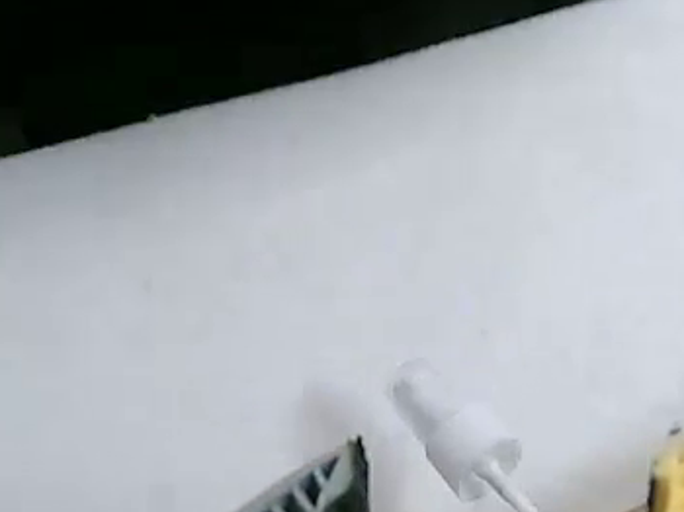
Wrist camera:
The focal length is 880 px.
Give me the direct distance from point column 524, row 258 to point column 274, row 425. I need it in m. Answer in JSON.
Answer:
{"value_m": 0.115}
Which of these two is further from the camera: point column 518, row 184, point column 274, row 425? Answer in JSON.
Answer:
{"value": "point column 518, row 184"}
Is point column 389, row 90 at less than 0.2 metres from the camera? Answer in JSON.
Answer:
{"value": false}
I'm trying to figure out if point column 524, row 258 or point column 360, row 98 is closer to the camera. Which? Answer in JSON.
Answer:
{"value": "point column 524, row 258"}
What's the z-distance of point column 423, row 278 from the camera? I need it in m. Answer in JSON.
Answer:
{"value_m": 0.337}
